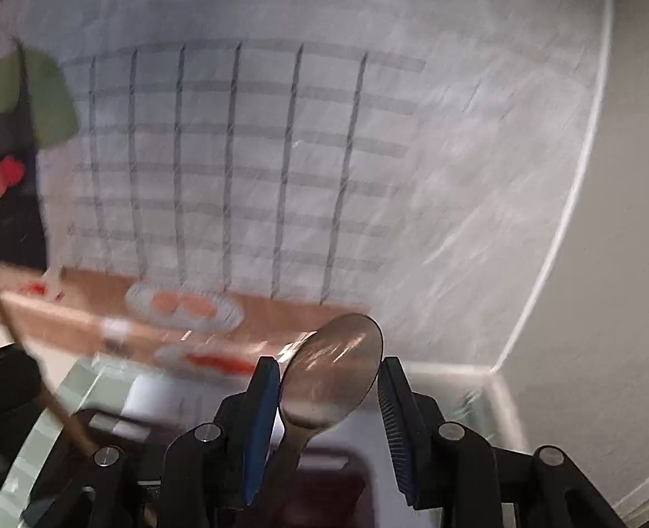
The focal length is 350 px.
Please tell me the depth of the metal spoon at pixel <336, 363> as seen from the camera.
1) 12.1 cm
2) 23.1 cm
1
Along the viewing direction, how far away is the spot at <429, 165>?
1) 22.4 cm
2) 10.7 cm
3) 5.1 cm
1
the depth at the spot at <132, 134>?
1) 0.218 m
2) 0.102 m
1
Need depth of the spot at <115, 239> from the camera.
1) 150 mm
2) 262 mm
2
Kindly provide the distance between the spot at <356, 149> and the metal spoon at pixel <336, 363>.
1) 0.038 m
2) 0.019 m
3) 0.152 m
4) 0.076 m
3
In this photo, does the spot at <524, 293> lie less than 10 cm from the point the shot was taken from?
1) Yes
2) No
2
